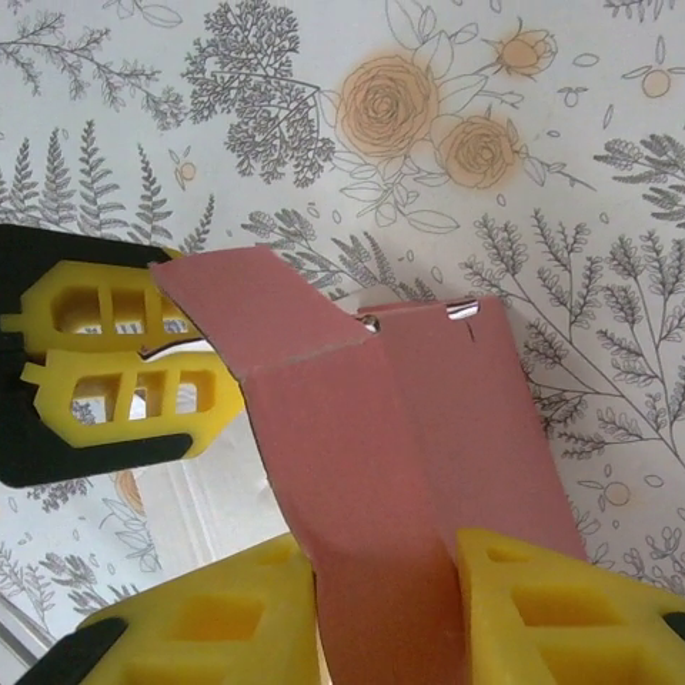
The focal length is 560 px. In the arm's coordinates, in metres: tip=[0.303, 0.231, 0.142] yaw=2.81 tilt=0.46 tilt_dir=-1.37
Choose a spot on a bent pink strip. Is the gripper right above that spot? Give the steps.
Bent pink strip: at (374, 471)
Spot straight below the gripper: (392, 554)
Error right in the image: about 0.000 m
Error up in the image: about 0.016 m
Image right, in the arm's axes = (cos(yaw), sin(yaw)) = (cos(2.81), sin(2.81)) = (-0.946, 0.326)
Image up, in the arm's axes = (-sin(yaw), cos(yaw)) = (-0.326, -0.946)
Move = error right * image right + error up * image up = 0.000 * (-0.946, 0.326) + 0.016 * (-0.326, -0.946) = (-0.005, -0.015) m
New position = tip + move = (0.303, 0.231) + (-0.005, -0.015) = (0.298, 0.216) m
Length of the move = sqrt((-0.005)^2 + (-0.015)^2) = 0.016 m
Lined up (within 0.02 m)? 0.016 < 0.02, so yes
